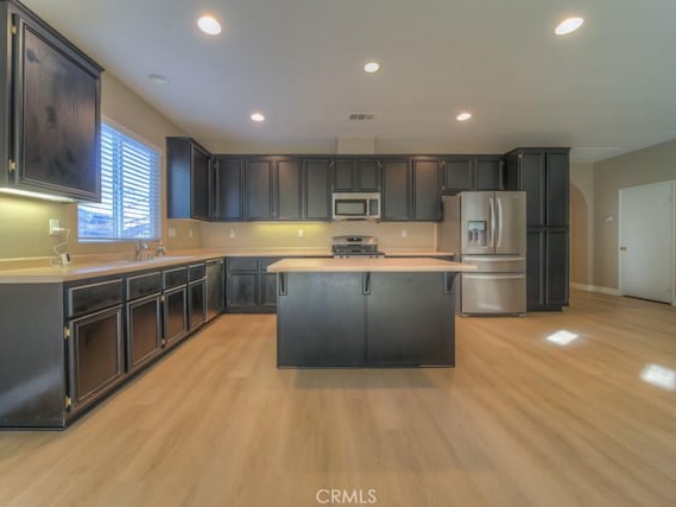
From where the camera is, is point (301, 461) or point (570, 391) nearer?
point (301, 461)

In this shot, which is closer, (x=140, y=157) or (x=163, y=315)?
(x=163, y=315)

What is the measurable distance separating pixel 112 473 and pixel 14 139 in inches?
75.0

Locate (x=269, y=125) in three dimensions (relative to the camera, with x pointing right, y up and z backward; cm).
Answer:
(-98, 181, -412)

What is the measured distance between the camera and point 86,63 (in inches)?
82.6

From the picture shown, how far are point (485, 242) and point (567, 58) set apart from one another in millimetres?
2306

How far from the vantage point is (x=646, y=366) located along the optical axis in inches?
107

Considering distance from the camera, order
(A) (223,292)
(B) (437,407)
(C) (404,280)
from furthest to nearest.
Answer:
1. (A) (223,292)
2. (C) (404,280)
3. (B) (437,407)

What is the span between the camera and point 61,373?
166 cm

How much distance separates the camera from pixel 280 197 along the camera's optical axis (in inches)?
189

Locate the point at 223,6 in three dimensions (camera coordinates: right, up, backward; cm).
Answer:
(-79, 170, -200)

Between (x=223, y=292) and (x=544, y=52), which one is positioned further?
(x=223, y=292)

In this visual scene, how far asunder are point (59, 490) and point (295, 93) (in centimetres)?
353

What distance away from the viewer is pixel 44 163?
179cm

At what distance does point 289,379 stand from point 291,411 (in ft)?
1.52

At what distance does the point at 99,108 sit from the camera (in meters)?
2.24

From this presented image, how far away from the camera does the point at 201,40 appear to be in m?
2.32

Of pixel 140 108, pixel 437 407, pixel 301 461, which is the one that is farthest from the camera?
pixel 140 108

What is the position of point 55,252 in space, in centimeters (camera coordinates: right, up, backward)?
(-220, 1, -219)

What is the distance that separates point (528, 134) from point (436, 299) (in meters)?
3.69

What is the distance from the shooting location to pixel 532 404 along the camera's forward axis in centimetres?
208

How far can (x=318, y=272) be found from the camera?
2.51 metres

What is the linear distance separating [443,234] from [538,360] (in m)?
2.52
